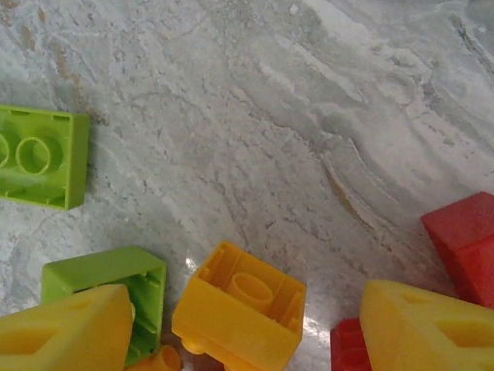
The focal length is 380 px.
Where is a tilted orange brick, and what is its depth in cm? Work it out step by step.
Location: (241, 317)
Edges: (187, 285), (297, 346)
Size in pixels = √((297 - 187)² + (346 - 285)²) = 126 px
True size ≈ 3.1 cm
Distance = focal length · true size / size in pixels = 380 · 3.1 / 126 = 9.3 cm
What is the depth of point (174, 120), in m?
0.13
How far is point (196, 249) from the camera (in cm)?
12.9
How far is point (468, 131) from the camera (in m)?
0.11
